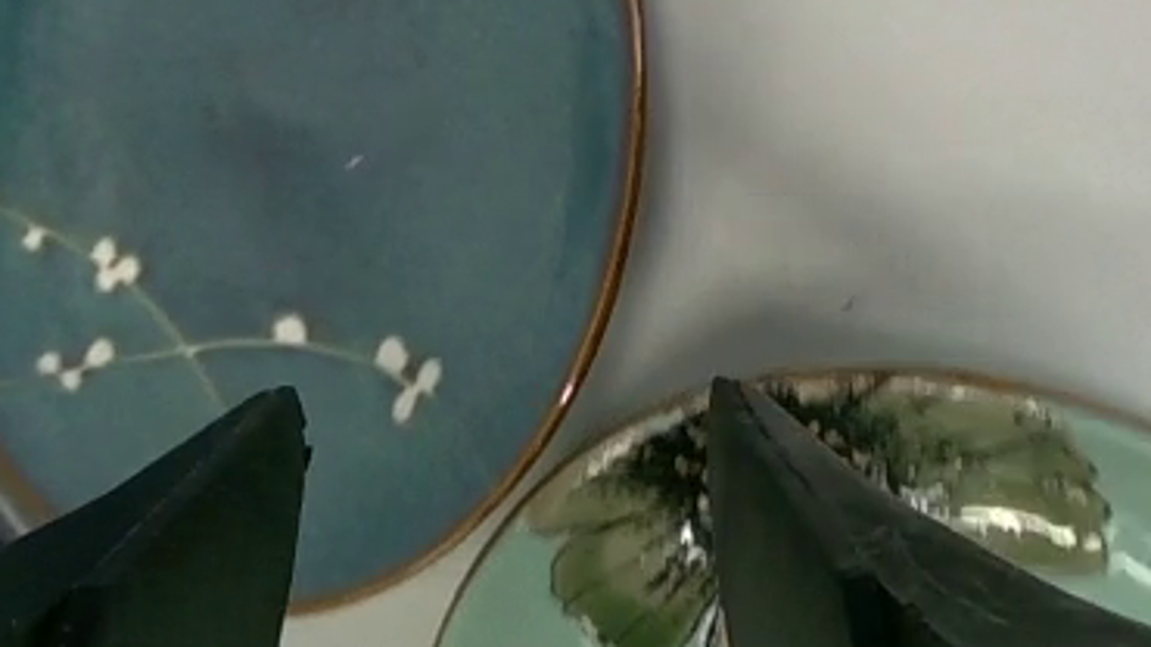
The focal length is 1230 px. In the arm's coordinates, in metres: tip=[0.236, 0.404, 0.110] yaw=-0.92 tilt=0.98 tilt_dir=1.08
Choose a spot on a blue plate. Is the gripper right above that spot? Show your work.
Blue plate: at (262, 35)
Where the gripper would land: (760, 353)
Error right in the picture ≈ -0.113 m
Error up in the picture ≈ 0.066 m
Picture right, in the arm's axes = (cos(yaw), sin(yaw)) = (cos(-0.92), sin(-0.92)) = (0.606, -0.796)
Picture up, in the arm's axes = (-sin(yaw), cos(yaw)) = (0.796, 0.606)
Move = error right × picture right + error up × picture up = -0.113 × (0.606, -0.796) + 0.066 × (0.796, 0.606) = (-0.016, 0.130) m
New position = tip + move = (0.236, 0.404) + (-0.016, 0.130) = (0.220, 0.534) m
Length of the move = √((-0.016)² + 0.130²) = 0.131 m
Lined up (within 0.02 m)? 0.131 ≥ 0.02, so no
